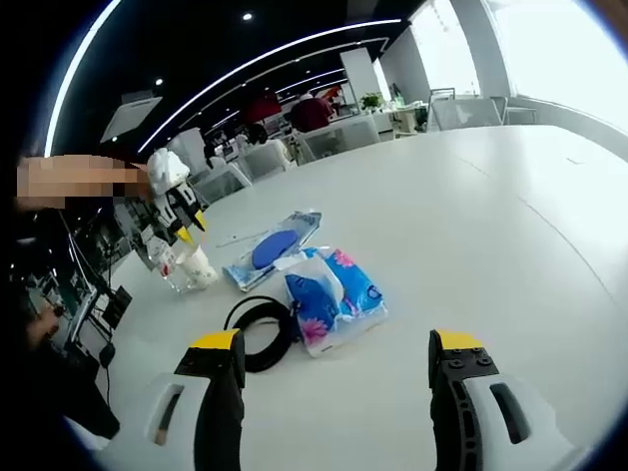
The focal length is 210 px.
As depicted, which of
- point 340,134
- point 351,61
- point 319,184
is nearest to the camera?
point 319,184

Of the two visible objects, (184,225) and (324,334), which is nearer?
(324,334)

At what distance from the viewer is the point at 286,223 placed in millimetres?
516

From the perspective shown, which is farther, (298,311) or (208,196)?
(208,196)

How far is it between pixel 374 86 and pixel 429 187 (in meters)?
3.983

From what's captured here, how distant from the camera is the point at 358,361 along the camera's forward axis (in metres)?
0.194

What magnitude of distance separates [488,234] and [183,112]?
5020 mm

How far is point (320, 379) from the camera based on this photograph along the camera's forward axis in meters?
0.191

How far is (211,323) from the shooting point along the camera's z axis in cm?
32.9

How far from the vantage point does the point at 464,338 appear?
0.074 metres

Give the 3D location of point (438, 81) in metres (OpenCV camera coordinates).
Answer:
(1.873, -2.435, 2.190)

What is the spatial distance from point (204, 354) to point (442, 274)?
0.893 feet

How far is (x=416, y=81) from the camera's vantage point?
2651 mm

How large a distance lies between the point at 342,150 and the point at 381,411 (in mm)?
1105

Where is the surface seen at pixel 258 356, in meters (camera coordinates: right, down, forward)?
(-0.075, 0.155, 0.234)

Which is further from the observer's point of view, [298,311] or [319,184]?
[319,184]

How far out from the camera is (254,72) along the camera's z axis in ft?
10.261

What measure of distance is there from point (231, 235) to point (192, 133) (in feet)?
11.649

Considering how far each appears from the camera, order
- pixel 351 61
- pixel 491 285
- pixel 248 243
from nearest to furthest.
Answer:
1. pixel 491 285
2. pixel 248 243
3. pixel 351 61

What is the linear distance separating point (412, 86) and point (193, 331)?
429.4 cm

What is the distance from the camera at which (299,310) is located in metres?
0.259

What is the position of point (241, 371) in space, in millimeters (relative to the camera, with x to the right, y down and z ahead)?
(-37, 65, 83)

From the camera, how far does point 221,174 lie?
3.457ft
